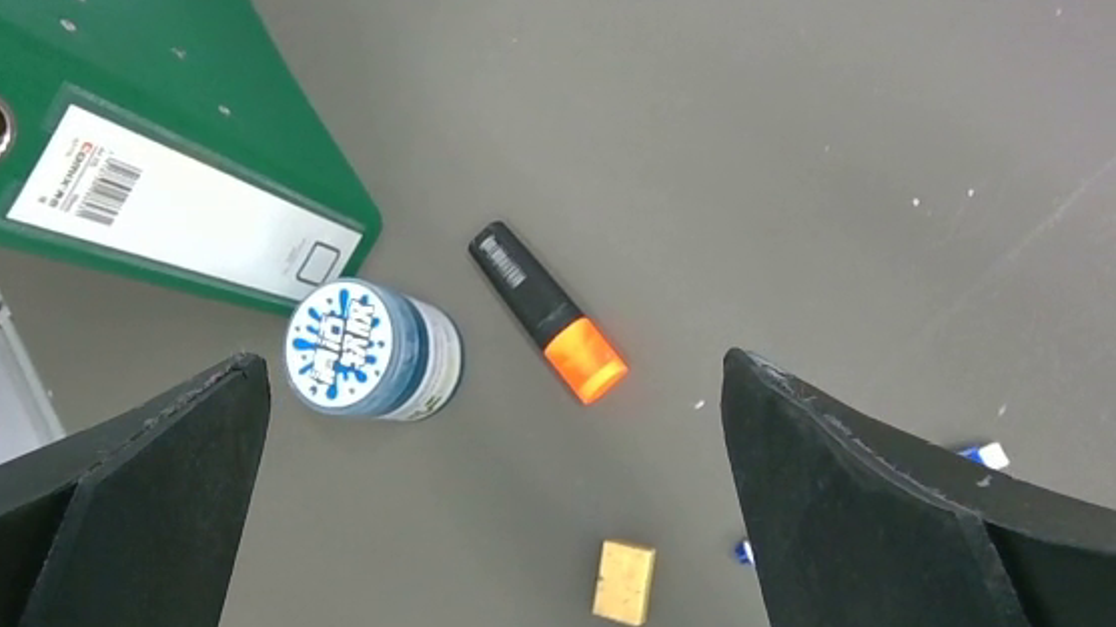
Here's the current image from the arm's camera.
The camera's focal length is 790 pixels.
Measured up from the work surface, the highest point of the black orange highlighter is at 16 millimeters.
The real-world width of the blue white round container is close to 61 millimeters.
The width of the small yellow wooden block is 24 millimeters.
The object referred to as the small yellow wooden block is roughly 34 millimeters long.
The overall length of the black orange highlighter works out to 104 millimeters.
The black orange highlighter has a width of 26 millimeters.
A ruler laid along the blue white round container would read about 88 millimeters.
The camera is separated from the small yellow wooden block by 346 millimeters.
